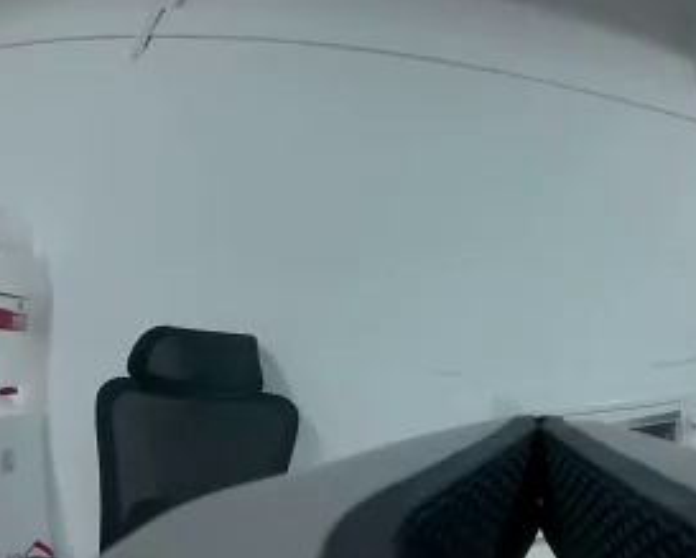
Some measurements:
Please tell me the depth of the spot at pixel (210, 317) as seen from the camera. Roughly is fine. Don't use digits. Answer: one hundred fifteen centimetres
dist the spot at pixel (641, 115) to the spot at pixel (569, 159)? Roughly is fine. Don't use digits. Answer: forty-three centimetres
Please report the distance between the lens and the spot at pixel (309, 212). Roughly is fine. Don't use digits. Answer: one hundred sixteen centimetres
